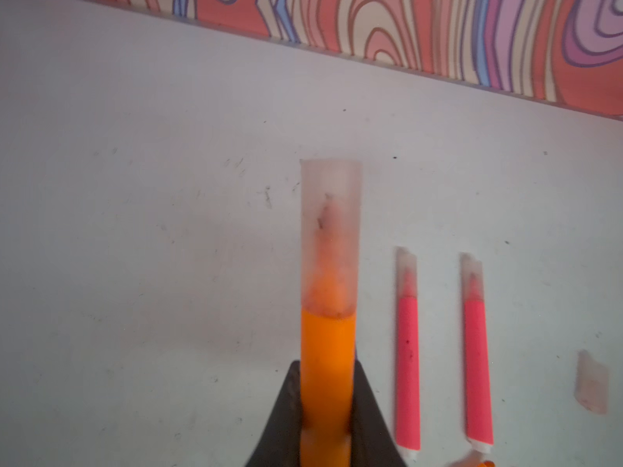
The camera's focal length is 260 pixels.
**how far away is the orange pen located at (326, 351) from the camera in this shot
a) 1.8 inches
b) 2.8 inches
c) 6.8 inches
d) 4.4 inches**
b

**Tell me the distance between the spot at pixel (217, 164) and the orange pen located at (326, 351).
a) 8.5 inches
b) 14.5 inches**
a

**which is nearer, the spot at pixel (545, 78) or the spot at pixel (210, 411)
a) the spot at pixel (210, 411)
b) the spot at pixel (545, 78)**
a

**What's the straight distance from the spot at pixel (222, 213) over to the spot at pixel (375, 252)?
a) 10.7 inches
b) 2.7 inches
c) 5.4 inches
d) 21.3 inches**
c

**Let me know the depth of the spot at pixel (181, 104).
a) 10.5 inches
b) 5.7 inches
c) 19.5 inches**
a

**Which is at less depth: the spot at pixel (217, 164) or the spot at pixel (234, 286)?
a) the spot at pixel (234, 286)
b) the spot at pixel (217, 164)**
a

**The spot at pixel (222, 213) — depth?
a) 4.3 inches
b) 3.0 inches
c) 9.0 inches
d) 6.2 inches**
c

